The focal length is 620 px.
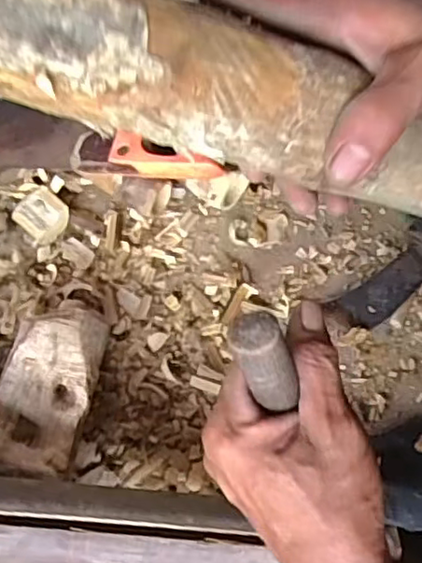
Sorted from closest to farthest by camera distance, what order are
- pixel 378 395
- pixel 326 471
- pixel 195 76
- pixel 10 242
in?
pixel 195 76 → pixel 326 471 → pixel 378 395 → pixel 10 242

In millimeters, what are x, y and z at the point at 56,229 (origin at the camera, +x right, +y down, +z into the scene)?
(-150, -53, 617)

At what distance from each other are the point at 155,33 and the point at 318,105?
7.7 centimetres

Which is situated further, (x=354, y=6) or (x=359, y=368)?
(x=359, y=368)

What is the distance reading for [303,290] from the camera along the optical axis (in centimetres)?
59.7

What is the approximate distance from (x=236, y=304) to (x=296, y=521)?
11.74 inches

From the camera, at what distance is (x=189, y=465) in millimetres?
528

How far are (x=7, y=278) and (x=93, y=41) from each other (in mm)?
413

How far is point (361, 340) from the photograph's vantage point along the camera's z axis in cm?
56.9

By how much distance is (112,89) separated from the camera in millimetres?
232

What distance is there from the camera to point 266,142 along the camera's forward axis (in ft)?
0.870

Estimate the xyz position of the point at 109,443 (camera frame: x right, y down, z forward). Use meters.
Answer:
(-0.083, 0.132, 0.534)

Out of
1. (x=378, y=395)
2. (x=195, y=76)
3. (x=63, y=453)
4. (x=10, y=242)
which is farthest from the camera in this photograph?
(x=10, y=242)

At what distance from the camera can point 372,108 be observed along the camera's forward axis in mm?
255

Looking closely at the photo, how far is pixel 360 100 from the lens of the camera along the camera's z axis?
257mm

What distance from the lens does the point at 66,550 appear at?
42.8 centimetres

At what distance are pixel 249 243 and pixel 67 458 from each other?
0.254 m

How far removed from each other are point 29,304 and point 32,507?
0.665 ft

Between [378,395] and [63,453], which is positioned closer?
[63,453]

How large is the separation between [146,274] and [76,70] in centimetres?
38.1

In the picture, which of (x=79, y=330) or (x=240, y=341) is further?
(x=79, y=330)

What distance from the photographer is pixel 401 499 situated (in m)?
0.461

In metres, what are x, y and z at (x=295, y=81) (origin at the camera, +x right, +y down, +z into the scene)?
(0.036, -0.085, 0.256)
